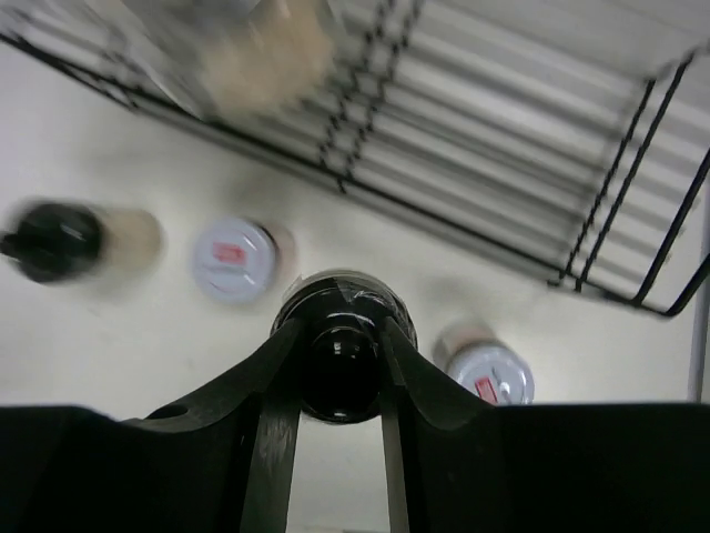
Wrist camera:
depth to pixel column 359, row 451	418 millimetres
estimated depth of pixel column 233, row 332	413 millimetres
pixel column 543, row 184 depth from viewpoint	387 millimetres
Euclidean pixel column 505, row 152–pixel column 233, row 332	297 millimetres
